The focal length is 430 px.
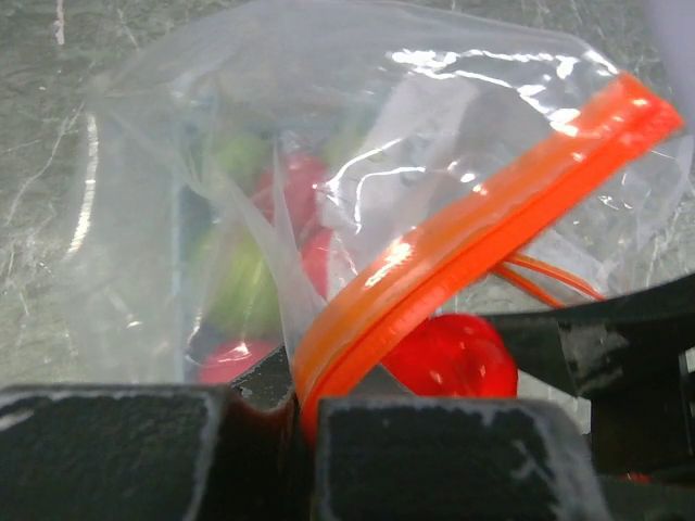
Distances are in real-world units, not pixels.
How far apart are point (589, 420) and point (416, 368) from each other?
311mm

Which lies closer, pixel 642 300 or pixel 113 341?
pixel 642 300

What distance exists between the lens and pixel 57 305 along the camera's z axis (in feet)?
1.15

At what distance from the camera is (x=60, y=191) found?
0.37 meters

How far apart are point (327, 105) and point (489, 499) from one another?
43.4 centimetres

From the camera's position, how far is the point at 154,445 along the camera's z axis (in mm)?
36

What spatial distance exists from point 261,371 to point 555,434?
0.235ft

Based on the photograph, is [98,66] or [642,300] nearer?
[642,300]

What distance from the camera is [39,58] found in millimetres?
391

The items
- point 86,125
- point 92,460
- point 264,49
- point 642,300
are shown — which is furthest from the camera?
point 264,49

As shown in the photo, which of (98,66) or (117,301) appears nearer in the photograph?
(117,301)

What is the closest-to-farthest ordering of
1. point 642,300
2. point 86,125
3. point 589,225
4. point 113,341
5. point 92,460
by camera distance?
1. point 92,460
2. point 642,300
3. point 113,341
4. point 86,125
5. point 589,225

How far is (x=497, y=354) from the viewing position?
16.7 cm

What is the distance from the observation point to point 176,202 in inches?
15.42

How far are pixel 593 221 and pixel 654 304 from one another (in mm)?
431

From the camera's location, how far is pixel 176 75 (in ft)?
1.40

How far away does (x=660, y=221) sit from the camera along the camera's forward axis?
0.58m

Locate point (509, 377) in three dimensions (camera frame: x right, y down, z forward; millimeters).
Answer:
(63, 44, 164)

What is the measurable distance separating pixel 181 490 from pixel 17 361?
393mm

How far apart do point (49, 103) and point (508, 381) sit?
44.4 cm

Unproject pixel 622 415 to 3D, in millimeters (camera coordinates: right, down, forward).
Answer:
(121, 67, 184)

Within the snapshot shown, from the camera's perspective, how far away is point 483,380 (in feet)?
0.53

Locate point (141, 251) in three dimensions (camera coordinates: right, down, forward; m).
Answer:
(-0.182, -0.011, 0.376)
